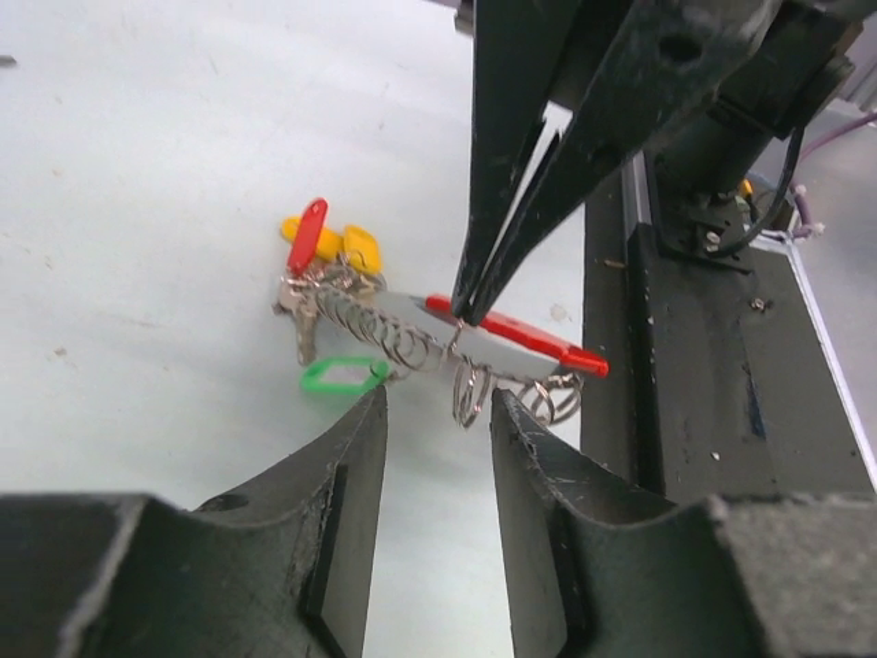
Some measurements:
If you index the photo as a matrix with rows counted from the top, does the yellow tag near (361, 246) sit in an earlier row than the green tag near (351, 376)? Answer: yes
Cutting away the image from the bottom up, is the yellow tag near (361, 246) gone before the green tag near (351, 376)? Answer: no
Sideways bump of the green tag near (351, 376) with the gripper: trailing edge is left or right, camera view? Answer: right
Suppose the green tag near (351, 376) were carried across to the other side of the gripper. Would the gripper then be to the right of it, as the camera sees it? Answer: no
